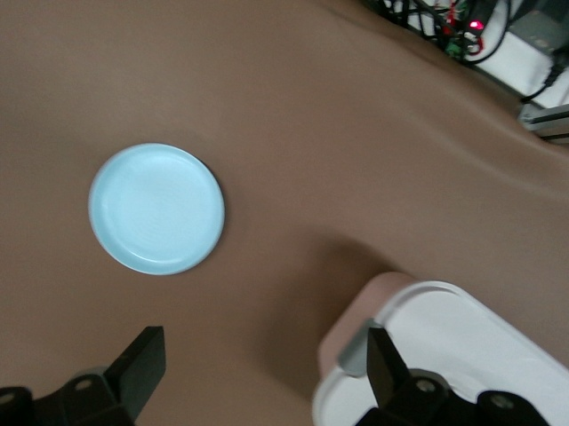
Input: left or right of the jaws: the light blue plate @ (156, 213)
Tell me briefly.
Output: Left, judging by the image.
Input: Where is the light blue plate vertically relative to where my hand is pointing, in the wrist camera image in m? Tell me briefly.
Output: A correction of 0.038 meters up.
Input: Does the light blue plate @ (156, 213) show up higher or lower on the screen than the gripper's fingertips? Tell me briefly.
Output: The light blue plate @ (156, 213) is higher in the frame.
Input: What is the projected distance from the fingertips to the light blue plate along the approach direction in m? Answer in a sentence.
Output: That'd be 0.336 meters.
